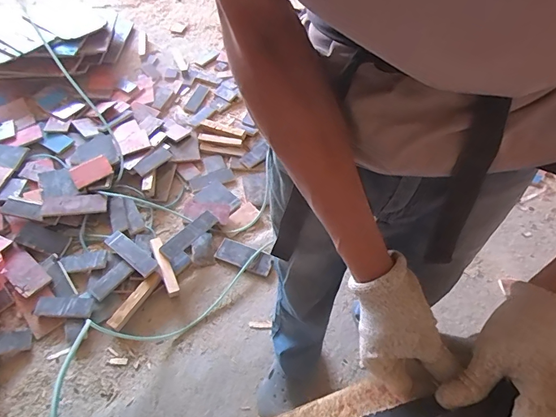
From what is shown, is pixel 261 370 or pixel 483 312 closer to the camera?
pixel 261 370

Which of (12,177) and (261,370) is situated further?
(12,177)

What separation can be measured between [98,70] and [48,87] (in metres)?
0.256

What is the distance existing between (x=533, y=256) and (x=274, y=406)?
1033mm

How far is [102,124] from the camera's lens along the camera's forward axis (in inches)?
67.28

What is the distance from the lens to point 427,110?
0.347m

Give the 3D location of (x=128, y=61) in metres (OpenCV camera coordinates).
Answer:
(-0.794, -0.781, 2.033)

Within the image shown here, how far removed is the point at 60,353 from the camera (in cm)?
113.1

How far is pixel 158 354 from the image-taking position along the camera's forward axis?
1.151 m

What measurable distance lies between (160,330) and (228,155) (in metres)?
0.764

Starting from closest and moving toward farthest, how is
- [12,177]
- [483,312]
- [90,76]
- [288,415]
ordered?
[288,415]
[483,312]
[12,177]
[90,76]

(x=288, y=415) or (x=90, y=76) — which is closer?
(x=288, y=415)

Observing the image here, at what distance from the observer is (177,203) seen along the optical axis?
1514 millimetres

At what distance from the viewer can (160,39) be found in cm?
224.1

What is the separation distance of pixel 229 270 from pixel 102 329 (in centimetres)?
43.7

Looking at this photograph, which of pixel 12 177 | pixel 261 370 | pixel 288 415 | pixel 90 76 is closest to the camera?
pixel 288 415

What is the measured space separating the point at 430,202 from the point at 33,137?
1.692 metres

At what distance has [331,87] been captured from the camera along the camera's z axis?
378mm

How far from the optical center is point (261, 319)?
4.012 ft

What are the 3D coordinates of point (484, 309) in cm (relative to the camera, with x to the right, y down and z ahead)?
(64.5, 31.8, 128.5)

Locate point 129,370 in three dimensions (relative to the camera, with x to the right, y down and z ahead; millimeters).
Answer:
(-437, 476, 1122)

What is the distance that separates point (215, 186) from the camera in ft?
5.103

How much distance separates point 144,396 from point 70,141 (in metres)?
1.133
